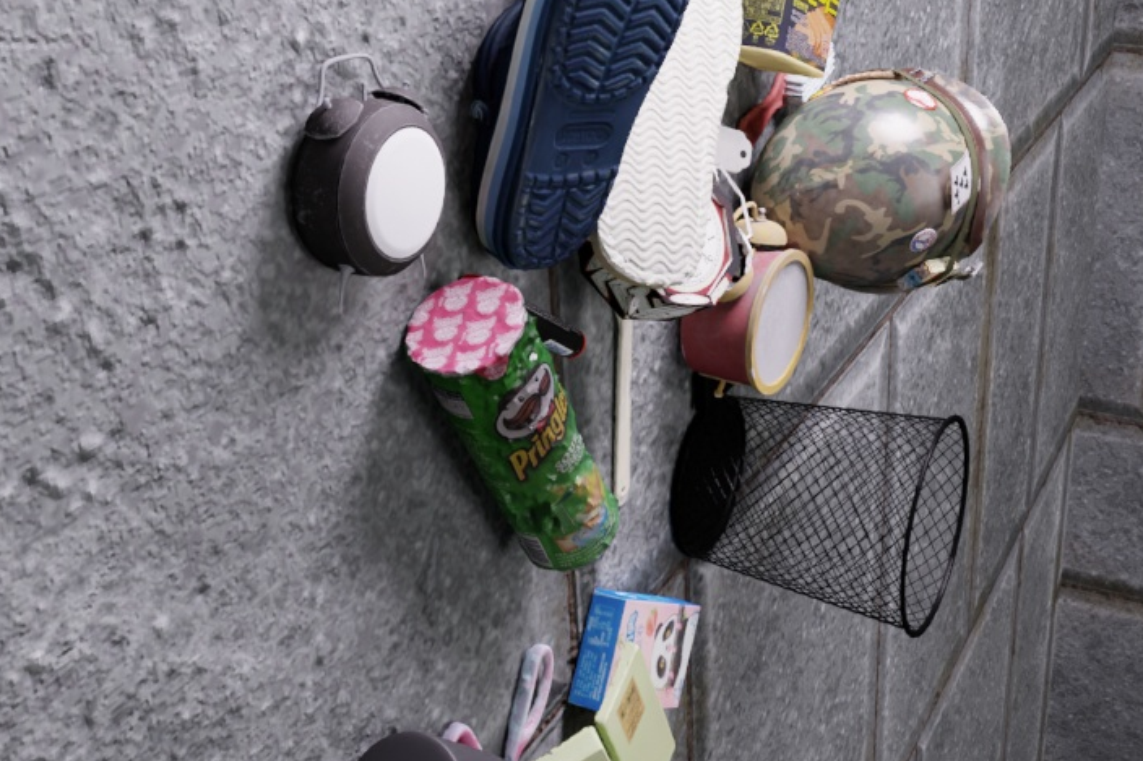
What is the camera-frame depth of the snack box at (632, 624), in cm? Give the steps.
Opposite edges: (621, 591), (595, 711)
Real span across the line of sight ≈ 9.8 cm
Apparent span = √((621 - 595)² + (711 - 591)²) = 123 px
Focal length ≈ 1490 px
Distance = focal length · real span / apparent span = 1490 · 9.8 / 123 = 118.7 cm
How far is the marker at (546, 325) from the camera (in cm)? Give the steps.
Opposite edges: (457, 279), (583, 351)
Real span across the line of sight ≈ 9.2 cm
Apparent span = √((583 - 457)² + (351 - 279)²) = 145 px
Distance = focal length · real span / apparent span = 1490 · 9.2 / 145 = 94.5 cm
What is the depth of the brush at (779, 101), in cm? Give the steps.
Opposite edges: (742, 133), (833, 49)
Real span across the line of sight ≈ 10.8 cm
Apparent span = √((833 - 742)² + (133 - 49)²) = 124 px
Distance = focal length · real span / apparent span = 1490 · 10.8 / 124 = 129.8 cm
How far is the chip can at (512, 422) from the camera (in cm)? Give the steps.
Opposite edges: (445, 284), (604, 552)
Real span across the line of sight ≈ 19.1 cm
Apparent span = √((604 - 445)² + (552 - 284)²) = 312 px
Distance = focal length · real span / apparent span = 1490 · 19.1 / 312 = 91.2 cm
